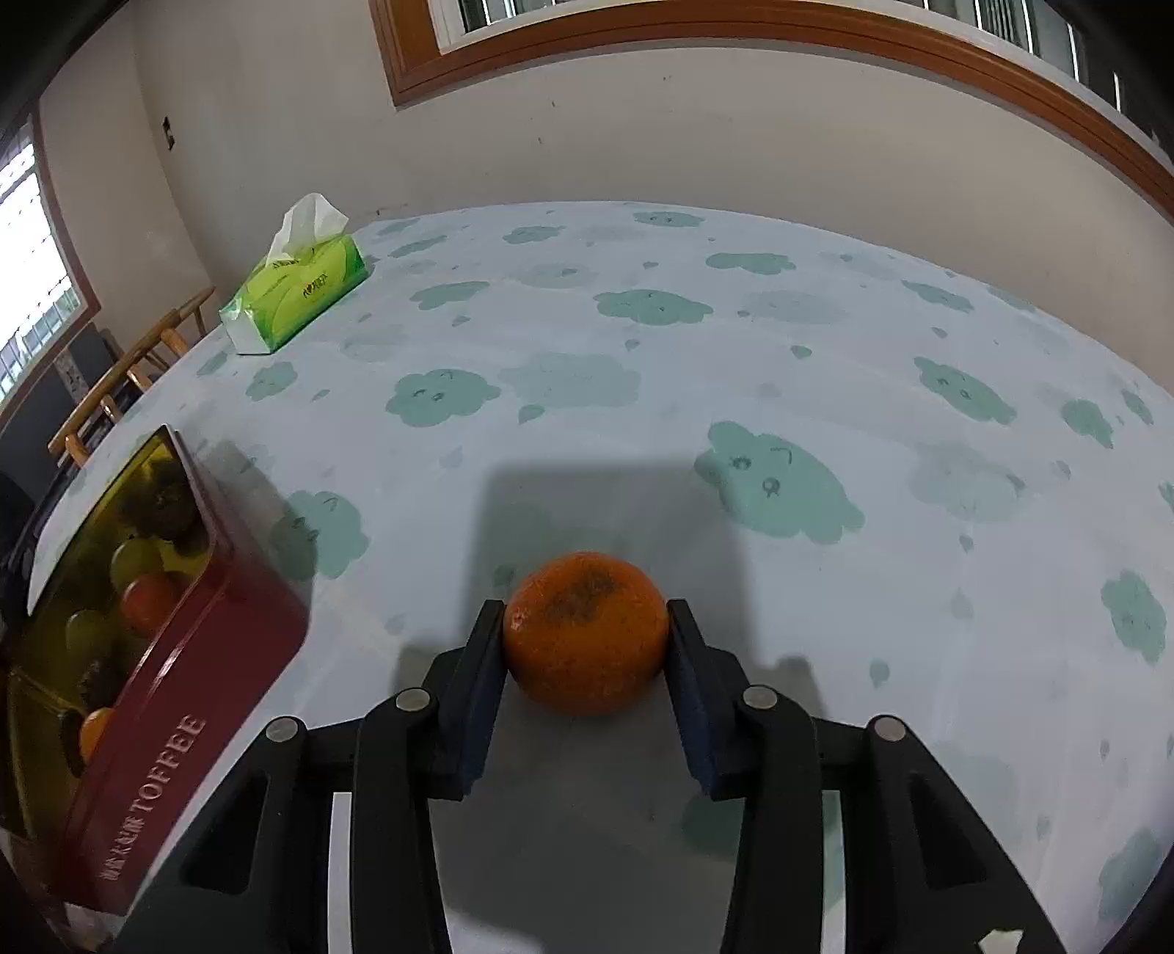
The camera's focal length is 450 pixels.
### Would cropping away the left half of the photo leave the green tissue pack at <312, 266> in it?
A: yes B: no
B

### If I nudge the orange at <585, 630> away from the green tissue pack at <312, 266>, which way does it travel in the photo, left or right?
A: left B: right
B

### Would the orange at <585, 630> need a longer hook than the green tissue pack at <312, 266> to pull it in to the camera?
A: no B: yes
A

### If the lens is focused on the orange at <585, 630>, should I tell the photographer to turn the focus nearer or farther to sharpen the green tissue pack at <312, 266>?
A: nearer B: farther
B

